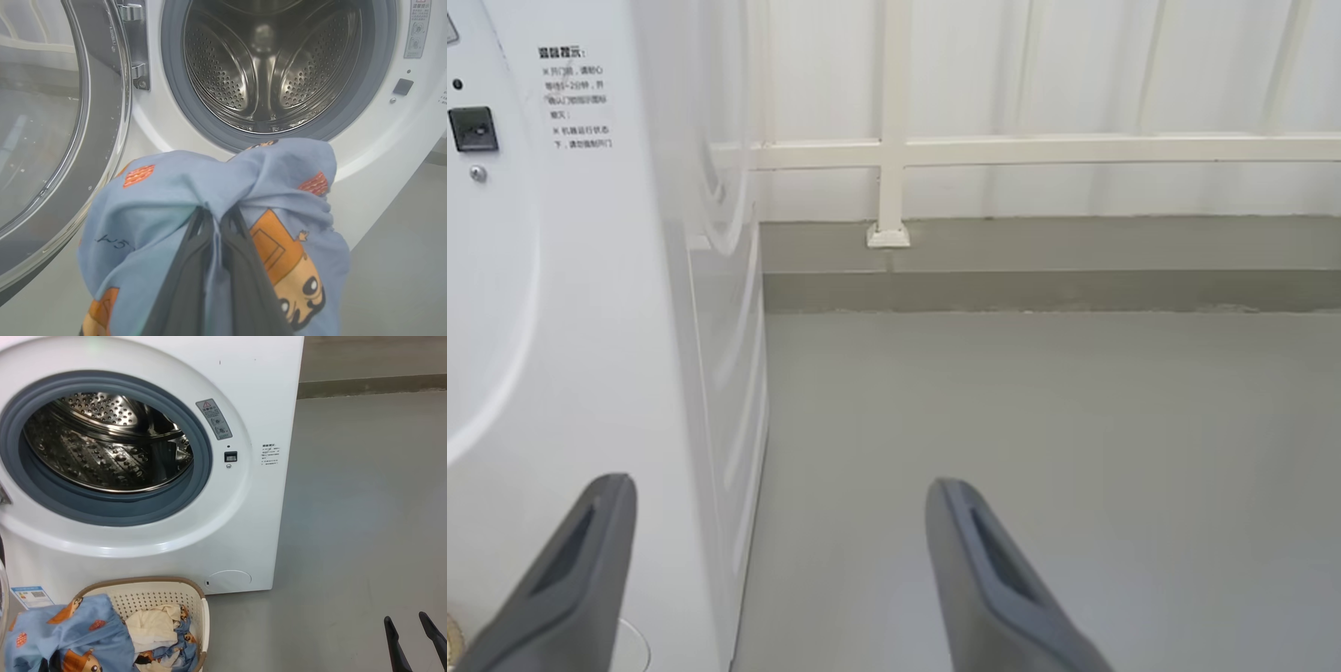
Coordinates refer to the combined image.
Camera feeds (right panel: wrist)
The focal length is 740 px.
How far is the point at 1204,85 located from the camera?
120.1 centimetres

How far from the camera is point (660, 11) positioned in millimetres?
352

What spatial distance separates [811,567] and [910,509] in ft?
0.435

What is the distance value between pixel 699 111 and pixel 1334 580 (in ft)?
2.218

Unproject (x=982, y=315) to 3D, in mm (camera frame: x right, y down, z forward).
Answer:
(131, -29, 1196)

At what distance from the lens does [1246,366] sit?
1.075 metres

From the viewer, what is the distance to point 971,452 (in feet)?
2.880

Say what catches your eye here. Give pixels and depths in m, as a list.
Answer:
- white railing (1149,154): 1.197 m

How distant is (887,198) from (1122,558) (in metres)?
0.640

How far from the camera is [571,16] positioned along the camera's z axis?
30.5 centimetres

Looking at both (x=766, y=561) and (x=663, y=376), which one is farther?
(x=766, y=561)

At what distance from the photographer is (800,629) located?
0.630 m

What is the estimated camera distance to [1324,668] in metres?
0.634

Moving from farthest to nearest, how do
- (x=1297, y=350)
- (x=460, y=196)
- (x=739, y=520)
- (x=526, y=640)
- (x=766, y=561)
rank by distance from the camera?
(x=1297, y=350) → (x=766, y=561) → (x=739, y=520) → (x=460, y=196) → (x=526, y=640)

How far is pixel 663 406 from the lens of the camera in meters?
0.403

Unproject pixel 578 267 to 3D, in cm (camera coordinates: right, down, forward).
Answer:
(-16.0, -3.5, 36.1)

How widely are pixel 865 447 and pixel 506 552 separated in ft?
1.555

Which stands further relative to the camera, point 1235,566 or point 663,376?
point 1235,566
